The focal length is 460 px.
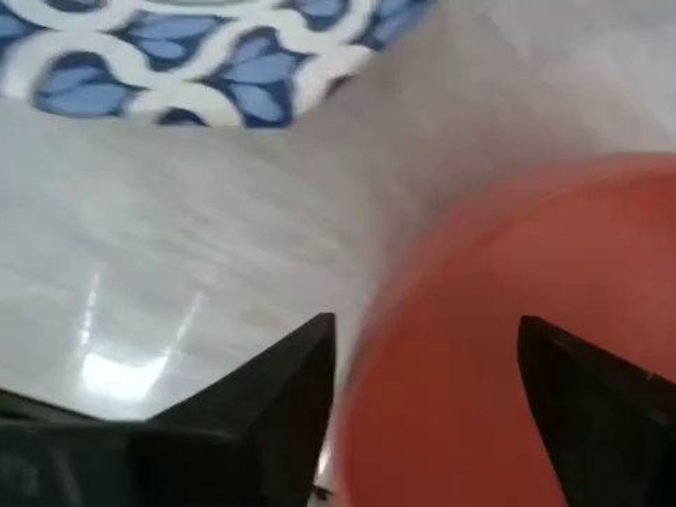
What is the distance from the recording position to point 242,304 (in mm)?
213

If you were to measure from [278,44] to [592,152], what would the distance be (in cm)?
12.8

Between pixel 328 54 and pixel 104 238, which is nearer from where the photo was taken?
pixel 328 54

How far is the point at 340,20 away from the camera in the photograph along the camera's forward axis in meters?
0.134

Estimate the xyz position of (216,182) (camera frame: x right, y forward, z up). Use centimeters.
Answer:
(-4.8, 18.5, 2.8)

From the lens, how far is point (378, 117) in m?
0.170

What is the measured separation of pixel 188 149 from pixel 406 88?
86mm

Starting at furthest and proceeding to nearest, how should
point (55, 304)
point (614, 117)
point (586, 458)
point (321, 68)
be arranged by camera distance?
point (55, 304) > point (614, 117) > point (321, 68) > point (586, 458)

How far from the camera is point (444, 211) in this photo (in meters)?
0.188

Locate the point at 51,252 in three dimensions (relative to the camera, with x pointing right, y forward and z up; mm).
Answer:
(-119, 201, 0)

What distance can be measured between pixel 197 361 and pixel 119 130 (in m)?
0.113

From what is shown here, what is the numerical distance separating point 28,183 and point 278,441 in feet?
0.561

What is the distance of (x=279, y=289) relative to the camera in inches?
8.24

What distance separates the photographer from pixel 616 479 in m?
0.064

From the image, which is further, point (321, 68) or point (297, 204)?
point (297, 204)

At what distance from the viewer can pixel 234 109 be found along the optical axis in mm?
130

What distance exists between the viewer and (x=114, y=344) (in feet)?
0.738

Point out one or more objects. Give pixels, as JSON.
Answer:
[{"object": "red bowl", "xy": [607, 324]}]
